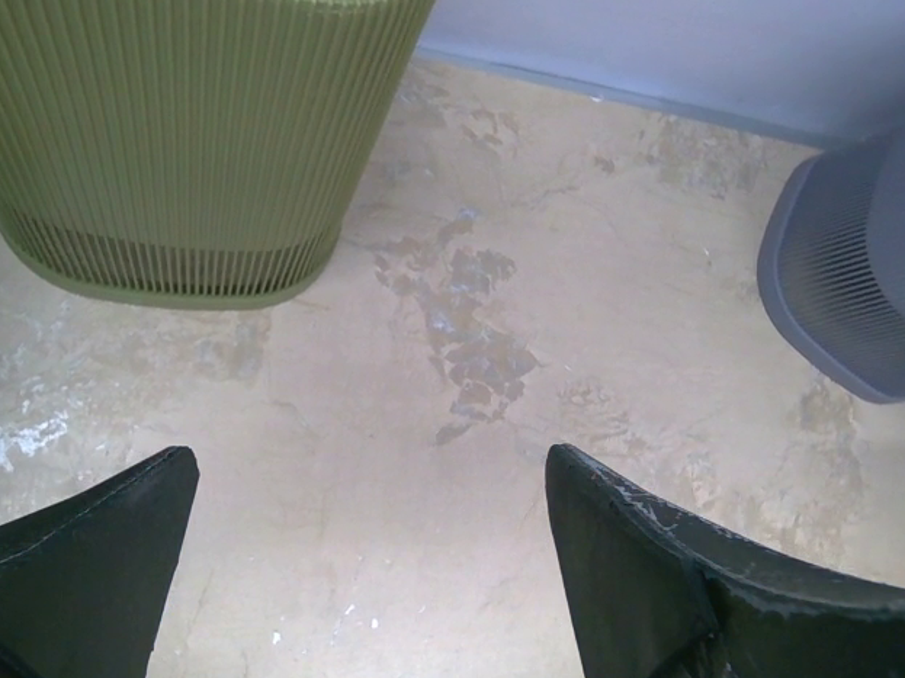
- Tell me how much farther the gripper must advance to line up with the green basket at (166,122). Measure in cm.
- 14.9 cm
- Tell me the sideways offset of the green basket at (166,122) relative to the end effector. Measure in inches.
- left by 3.4 in
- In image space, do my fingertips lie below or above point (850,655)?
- above
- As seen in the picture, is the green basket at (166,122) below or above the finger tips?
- above
